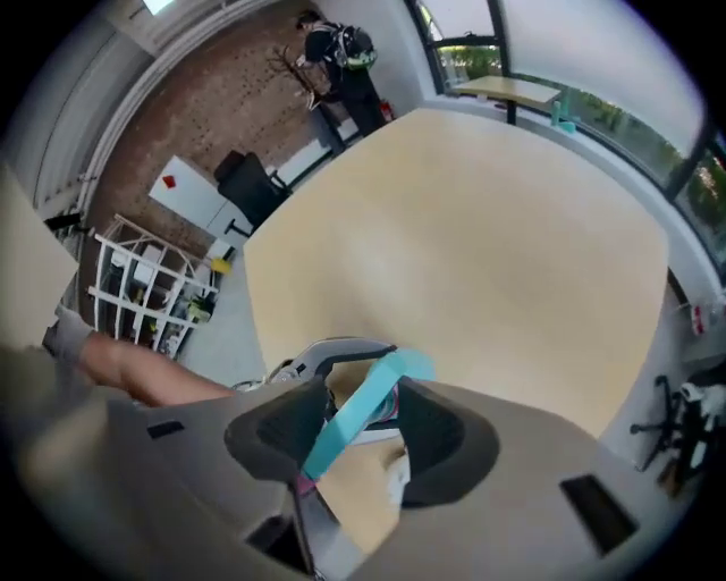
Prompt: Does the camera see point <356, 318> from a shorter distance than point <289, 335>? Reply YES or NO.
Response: YES

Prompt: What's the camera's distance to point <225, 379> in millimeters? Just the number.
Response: 1645

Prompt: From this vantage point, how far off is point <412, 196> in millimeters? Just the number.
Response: 362

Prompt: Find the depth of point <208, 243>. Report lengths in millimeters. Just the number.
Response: 2164

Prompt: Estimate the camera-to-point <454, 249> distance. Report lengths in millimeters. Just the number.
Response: 288

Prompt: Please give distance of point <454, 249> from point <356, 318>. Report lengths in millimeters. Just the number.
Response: 225

